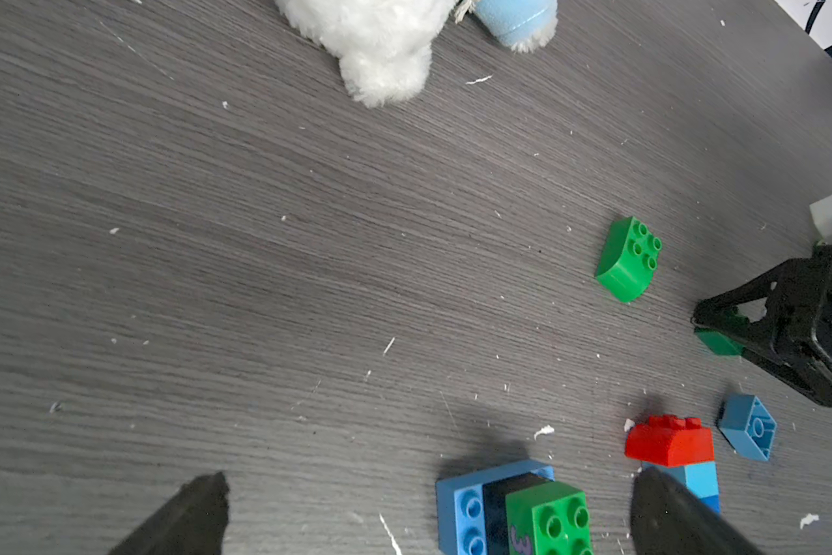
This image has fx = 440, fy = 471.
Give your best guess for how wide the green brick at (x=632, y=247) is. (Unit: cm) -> I'd say 3.6 cm.
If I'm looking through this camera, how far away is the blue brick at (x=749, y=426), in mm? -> Looks like 330 mm.
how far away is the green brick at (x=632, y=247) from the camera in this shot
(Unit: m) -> 0.301 m, roughly.
